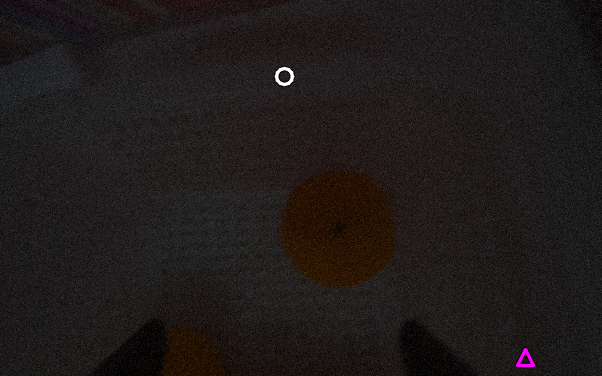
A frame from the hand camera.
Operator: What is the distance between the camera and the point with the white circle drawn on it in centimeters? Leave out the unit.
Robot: 13.2
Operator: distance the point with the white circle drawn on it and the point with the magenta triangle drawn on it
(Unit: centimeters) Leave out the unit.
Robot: 15.2
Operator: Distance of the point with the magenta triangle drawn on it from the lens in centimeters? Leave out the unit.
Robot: 10.9
